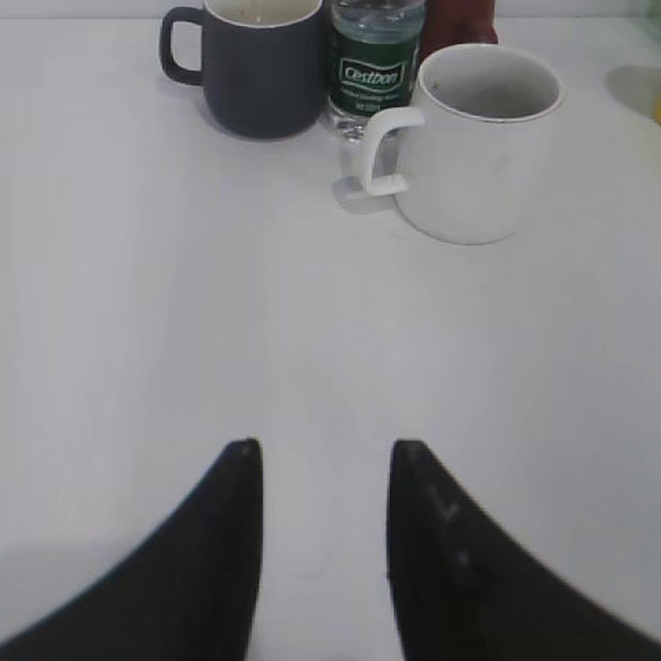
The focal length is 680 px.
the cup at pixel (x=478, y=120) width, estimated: 103mm
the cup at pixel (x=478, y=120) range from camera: 359mm
